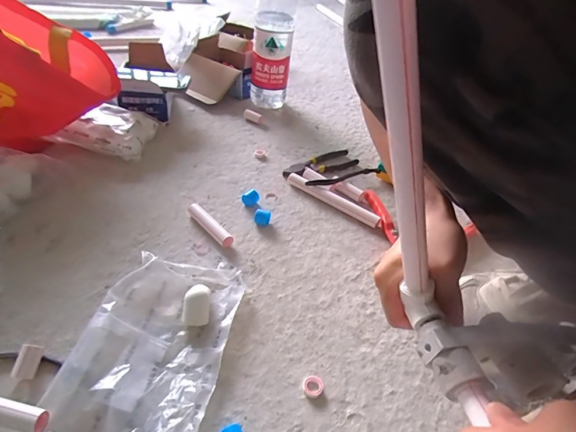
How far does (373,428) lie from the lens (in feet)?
1.203

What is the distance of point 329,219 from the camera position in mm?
610

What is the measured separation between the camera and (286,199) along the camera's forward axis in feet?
2.093

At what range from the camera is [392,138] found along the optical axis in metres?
0.242

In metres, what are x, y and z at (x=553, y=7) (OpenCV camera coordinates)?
(0.142, -0.111, 0.204)

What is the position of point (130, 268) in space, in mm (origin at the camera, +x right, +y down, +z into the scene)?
(-211, 70, 490)

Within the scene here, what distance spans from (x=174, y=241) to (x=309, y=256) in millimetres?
198

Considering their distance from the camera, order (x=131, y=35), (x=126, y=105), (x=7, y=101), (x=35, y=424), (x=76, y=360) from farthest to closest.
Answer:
(x=131, y=35) → (x=126, y=105) → (x=7, y=101) → (x=76, y=360) → (x=35, y=424)

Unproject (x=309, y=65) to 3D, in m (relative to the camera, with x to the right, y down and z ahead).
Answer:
(0.067, -0.475, 1.181)

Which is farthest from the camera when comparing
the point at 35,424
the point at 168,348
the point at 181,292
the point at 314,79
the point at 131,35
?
the point at 131,35

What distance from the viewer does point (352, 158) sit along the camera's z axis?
30.06 inches

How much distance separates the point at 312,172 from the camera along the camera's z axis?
2.257 ft

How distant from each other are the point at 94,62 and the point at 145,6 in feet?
2.764

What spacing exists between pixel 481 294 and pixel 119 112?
0.666 m

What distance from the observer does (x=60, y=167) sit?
60.6 cm

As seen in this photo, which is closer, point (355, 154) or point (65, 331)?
point (65, 331)

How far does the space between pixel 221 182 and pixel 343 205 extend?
0.712ft

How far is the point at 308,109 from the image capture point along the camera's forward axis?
926 millimetres

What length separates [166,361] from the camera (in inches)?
15.50

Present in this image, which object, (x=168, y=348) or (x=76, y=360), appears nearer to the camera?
(x=76, y=360)

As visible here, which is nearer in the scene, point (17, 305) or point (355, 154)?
point (17, 305)

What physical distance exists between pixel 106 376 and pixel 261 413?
6.13 inches

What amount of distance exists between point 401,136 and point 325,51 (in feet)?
3.858
